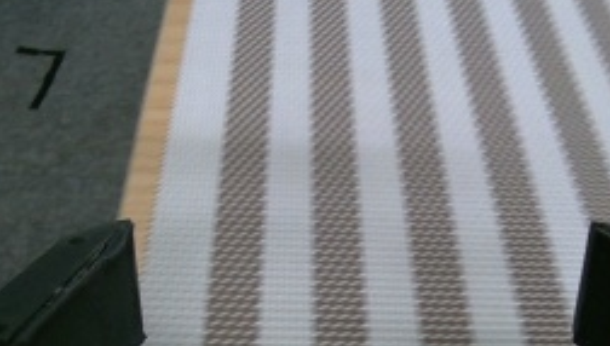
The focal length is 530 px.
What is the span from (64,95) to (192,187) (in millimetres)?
893

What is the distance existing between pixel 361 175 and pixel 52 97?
2.991ft

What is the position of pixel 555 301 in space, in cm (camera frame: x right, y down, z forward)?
(6.0, 3.1, 12.2)

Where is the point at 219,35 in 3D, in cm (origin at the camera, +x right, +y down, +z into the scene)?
(-2.7, -4.3, 16.9)

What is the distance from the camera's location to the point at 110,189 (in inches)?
32.31

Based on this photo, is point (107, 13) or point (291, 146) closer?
point (291, 146)

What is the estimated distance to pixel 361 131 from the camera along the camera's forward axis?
14.8 cm

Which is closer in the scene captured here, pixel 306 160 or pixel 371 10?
pixel 306 160

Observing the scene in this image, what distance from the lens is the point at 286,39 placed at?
16.9 centimetres

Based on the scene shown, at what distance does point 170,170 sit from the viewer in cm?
13.7

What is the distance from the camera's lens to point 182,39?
6.57 inches

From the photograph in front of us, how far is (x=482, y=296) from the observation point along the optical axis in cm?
12.1

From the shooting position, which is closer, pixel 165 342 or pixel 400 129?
pixel 165 342

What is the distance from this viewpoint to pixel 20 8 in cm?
105.6

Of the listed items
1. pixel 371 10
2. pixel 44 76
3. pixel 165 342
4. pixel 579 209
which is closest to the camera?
pixel 165 342

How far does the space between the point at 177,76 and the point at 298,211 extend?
5.8cm

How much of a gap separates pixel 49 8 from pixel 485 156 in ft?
3.651

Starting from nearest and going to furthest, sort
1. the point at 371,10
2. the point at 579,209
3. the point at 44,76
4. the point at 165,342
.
the point at 165,342, the point at 579,209, the point at 371,10, the point at 44,76

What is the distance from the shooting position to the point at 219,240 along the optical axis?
0.126 meters

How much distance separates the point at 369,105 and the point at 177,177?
0.058 m

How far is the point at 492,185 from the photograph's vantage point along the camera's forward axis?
14.0 cm

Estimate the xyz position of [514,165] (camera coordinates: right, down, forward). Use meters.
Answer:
(0.058, -0.002, 0.144)
